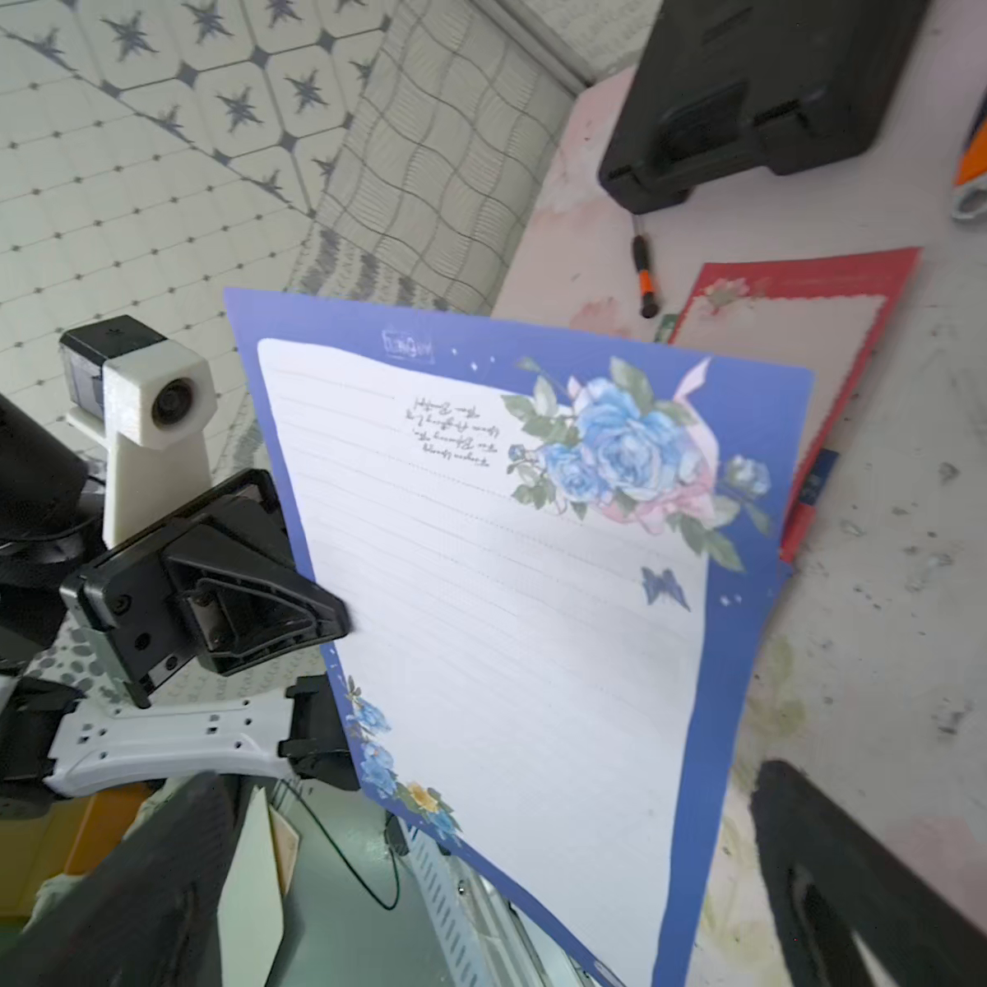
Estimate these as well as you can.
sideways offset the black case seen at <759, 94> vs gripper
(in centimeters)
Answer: Just about 18.4 cm to the right.
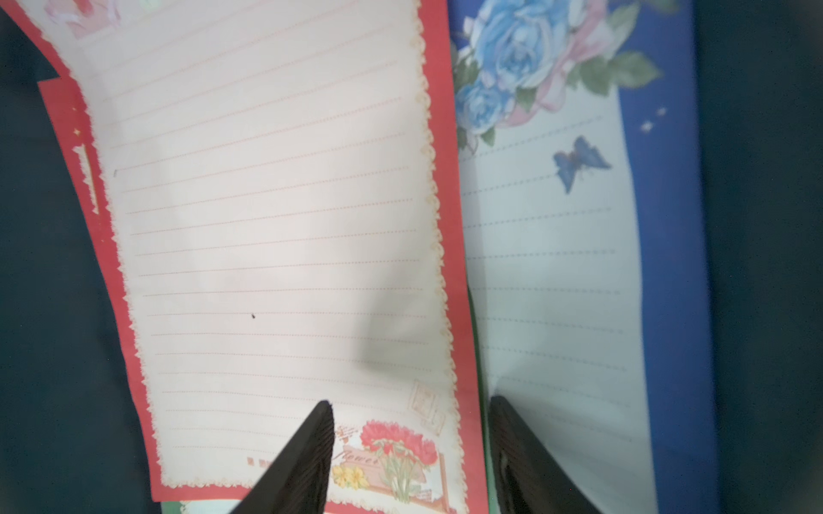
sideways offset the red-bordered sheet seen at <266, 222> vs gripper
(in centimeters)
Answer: Just about 5.4 cm to the left.
